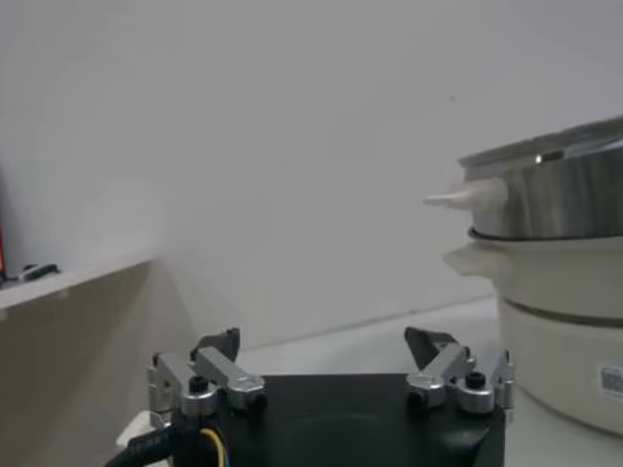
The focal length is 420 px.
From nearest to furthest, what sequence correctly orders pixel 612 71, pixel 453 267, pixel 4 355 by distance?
1. pixel 453 267
2. pixel 612 71
3. pixel 4 355

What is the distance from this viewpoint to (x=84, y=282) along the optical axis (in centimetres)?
52.0

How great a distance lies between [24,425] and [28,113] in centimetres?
56.9

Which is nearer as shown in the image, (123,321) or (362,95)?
(362,95)

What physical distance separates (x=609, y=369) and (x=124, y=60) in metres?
0.748

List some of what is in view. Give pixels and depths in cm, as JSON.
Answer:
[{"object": "steamer", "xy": [603, 190], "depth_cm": 26.1}]

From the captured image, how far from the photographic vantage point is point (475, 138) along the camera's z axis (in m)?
0.669

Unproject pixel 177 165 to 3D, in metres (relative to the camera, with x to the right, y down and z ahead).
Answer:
(-0.225, -0.113, 0.695)

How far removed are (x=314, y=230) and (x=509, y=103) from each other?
36.4 centimetres

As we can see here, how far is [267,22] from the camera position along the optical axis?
2.187ft

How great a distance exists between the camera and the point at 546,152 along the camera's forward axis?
0.288 metres

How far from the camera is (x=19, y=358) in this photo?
29.13 inches

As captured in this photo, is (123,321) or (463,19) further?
(123,321)

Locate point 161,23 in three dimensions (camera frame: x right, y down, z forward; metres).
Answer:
(-0.244, -0.341, 0.675)

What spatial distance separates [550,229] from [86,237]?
2.295 feet

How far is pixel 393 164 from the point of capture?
678mm

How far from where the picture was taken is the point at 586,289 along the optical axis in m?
0.276

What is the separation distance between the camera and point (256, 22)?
2.190 ft
